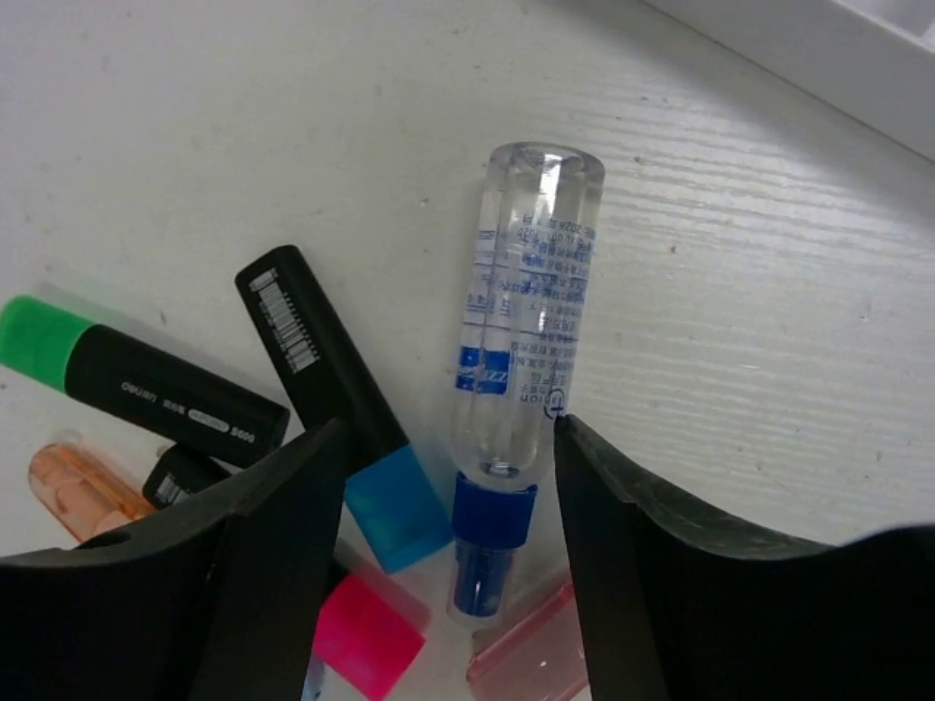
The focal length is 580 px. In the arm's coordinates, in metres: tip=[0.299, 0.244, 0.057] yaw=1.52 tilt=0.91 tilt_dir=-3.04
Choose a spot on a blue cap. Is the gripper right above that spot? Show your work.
Blue cap: at (493, 514)
Going straight down, the gripper lands at: (459, 425)
Error right in the image: about 0.009 m
Error up in the image: about -0.024 m
Image right, in the arm's axes = (cos(yaw), sin(yaw)) = (cos(1.52), sin(1.52)) = (0.051, 0.999)
Image up, in the arm's axes = (-sin(yaw), cos(yaw)) = (-0.999, 0.051)
Move = error right * image right + error up * image up = 0.009 * (0.051, 0.999) + (-0.024) * (-0.999, 0.051) = (0.024, 0.008) m
New position = tip + move = (0.299, 0.244) + (0.024, 0.008) = (0.323, 0.252) m
Length of the move = sqrt(0.024^2 + 0.008^2) = 0.025 m
Lined up (within 0.02 m)? 0.025 >= 0.02, so no
